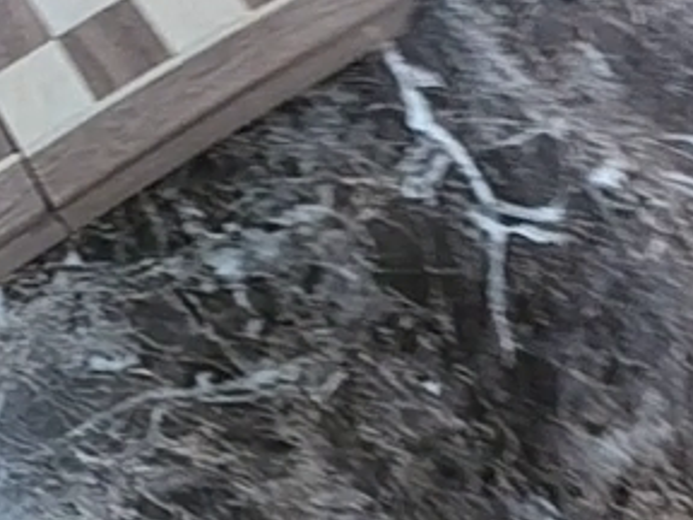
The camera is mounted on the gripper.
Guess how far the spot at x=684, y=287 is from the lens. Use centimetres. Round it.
28 centimetres

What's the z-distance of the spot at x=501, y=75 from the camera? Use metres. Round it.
0.29 metres

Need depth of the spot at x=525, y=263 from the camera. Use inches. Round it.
11 inches

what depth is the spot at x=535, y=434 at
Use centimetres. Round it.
26 centimetres

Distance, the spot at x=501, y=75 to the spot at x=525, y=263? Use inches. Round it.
3 inches

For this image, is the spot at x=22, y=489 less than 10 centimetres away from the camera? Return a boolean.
false

